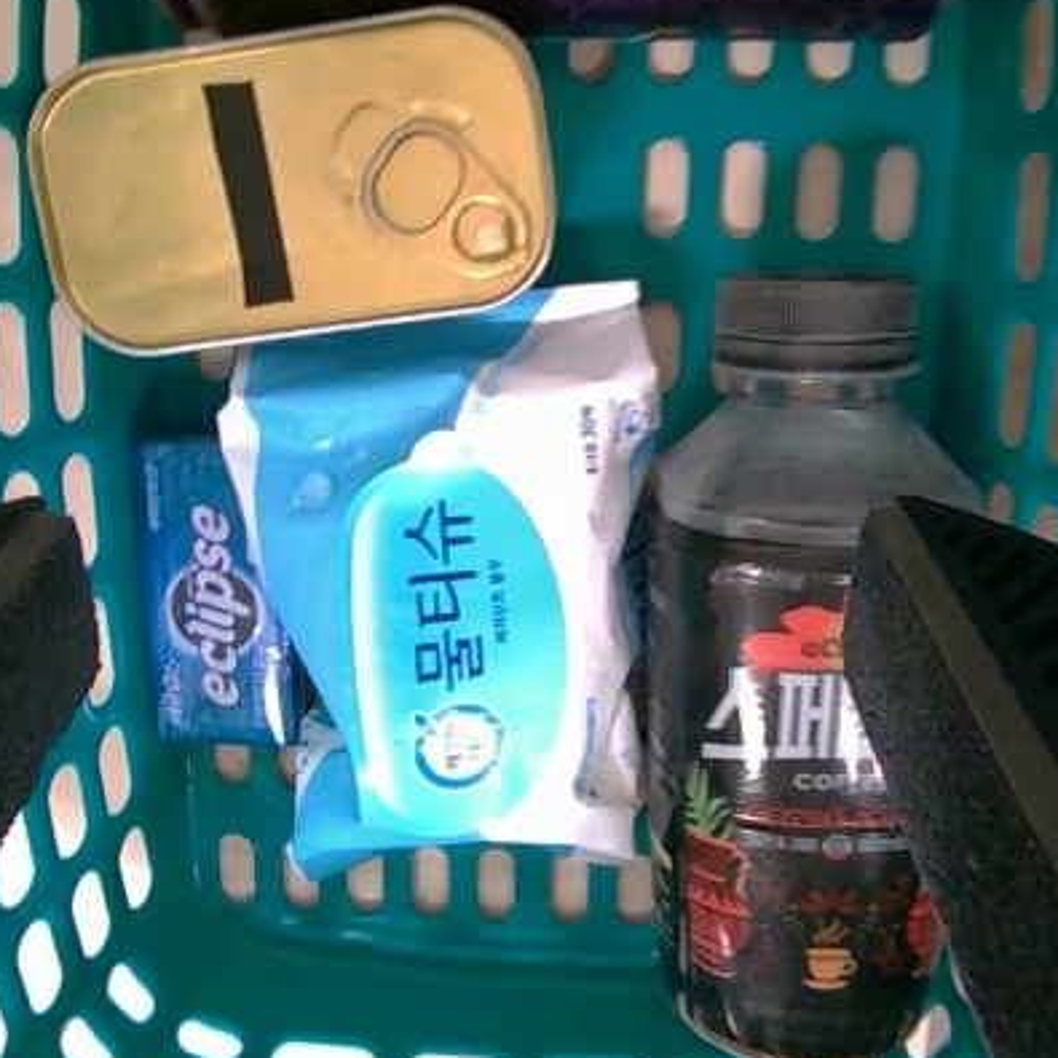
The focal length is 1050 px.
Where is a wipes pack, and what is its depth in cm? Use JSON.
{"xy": [464, 614], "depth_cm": 21.1}
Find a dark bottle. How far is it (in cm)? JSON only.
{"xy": [791, 748], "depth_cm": 20.0}
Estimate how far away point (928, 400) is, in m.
0.25
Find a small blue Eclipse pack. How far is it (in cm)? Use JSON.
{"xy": [215, 590], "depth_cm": 24.8}
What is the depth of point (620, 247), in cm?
25.1
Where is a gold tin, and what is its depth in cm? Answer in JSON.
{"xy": [290, 183], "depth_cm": 20.4}
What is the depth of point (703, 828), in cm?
21.1
